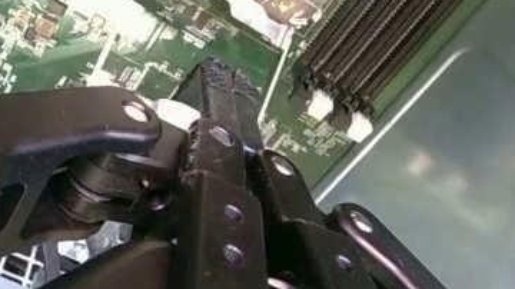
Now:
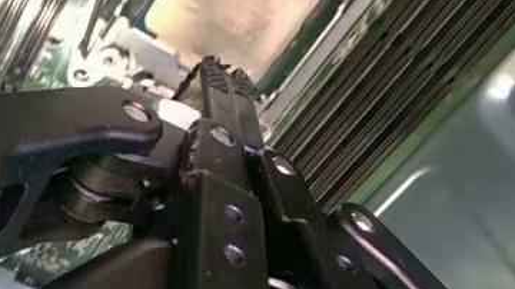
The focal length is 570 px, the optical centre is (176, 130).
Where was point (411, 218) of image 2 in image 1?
[456, 93]
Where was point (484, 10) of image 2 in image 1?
out of view
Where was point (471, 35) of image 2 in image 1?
out of view
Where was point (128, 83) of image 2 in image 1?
out of view
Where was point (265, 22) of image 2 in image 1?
out of view
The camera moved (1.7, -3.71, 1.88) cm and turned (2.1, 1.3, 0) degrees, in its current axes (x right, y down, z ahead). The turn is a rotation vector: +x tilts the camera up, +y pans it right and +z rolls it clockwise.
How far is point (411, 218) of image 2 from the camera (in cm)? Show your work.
Same point in image 1: (456, 93)
Lens distortion: small
Without the rotation = (456, 93) rotated by (-2.1, -1.3, 0) degrees = (440, 114)
Shift in y = 114 - 218 = -104 px
Pixels from centre = 114 - 130 = -16 px
Depth = (focal length × move down - pixels from centre × move ahead) / shift = (570 × (-3.71) - (-16) × 1.88) / (-104) = (-2114.7 - (-30.08)) / (-104) = -2084.62 / (-104) = 20.0 cm
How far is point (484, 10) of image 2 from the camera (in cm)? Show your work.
Same point in image 1: out of view, so can't triangulate
Depth by eye ≈ 18.0 cm
